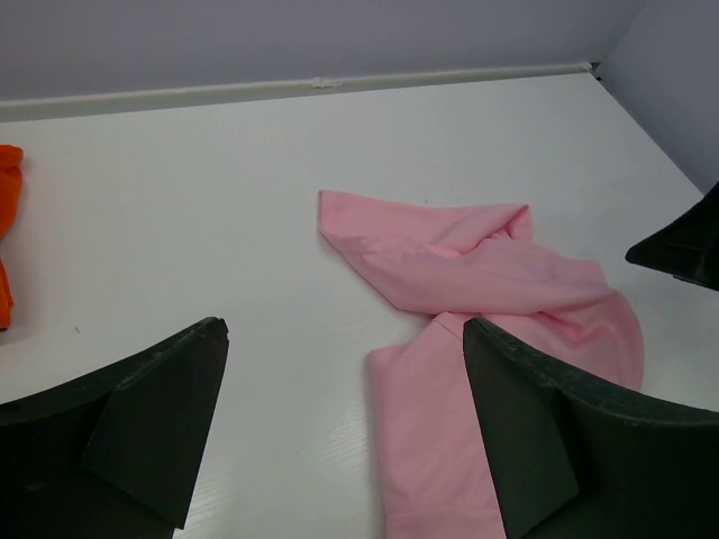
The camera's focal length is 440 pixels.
Q: If this photo were rotated 90 degrees clockwise, would the pink t-shirt seen at (483, 281) end up nearer the bottom or top?
A: bottom
Q: If the image were flipped top to bottom before planning, on which side, right or left, would the orange t-shirt seen at (5, 225) appear?
A: left
Q: To centre the orange t-shirt seen at (5, 225) in a zoomed-in view, which direction should the view window pan, left or right?
A: left
